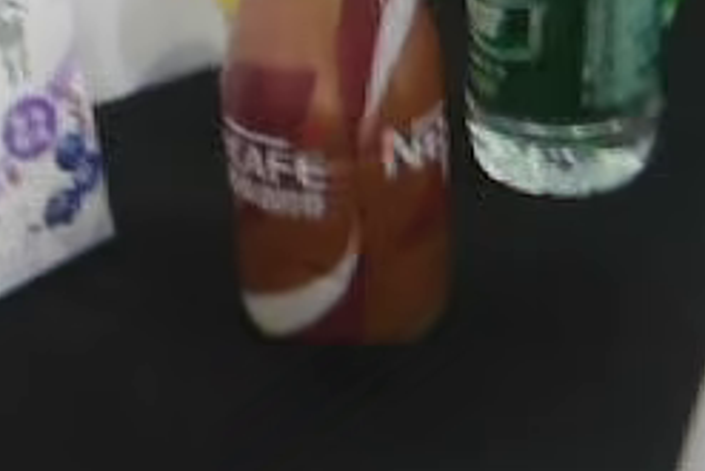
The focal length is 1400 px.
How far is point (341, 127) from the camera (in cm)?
33.8
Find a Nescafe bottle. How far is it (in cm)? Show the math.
Pixel: (335, 84)
Edge pixels: (235, 17), (429, 17)
Size in the image = 429 − 235 = 194 px
Actual size ≈ 4.7 cm
Distance = focal length × actual size ÷ size in the image = 1400 × 4.7 ÷ 194 = 33.9 cm
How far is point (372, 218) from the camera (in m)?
0.348
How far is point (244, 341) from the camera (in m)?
0.377
